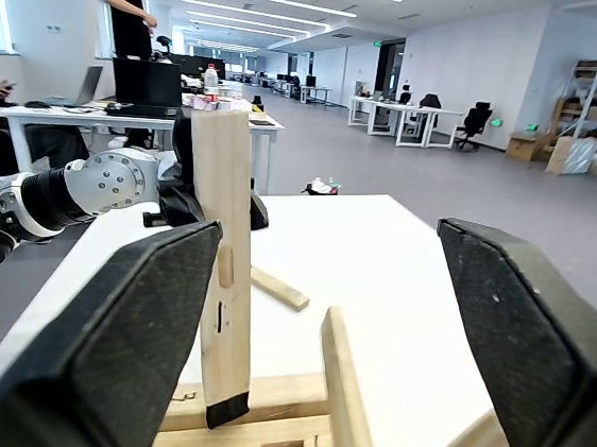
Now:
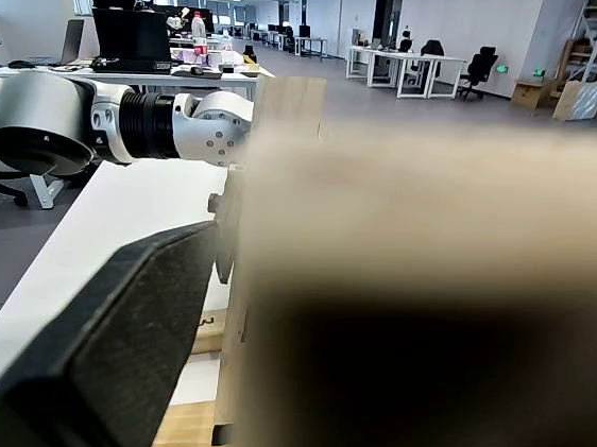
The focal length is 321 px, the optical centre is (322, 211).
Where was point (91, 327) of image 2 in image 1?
on the gripper
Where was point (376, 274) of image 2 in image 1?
moved
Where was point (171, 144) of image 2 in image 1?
moved
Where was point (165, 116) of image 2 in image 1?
moved
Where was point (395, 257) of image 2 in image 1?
moved
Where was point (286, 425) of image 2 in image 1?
out of view
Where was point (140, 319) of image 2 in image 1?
on the gripper
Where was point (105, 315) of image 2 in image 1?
on the gripper
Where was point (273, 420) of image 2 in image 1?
moved
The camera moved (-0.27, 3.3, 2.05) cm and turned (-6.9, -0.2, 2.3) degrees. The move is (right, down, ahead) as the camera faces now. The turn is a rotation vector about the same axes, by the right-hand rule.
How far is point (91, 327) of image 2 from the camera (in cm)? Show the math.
Same point in image 1: it moves with the camera, so can't triangulate
Estimated depth ~ 5.2 cm
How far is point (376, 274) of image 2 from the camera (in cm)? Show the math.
Same point in image 1: it moved, so can't triangulate
Estimated depth ~ 7.4 cm
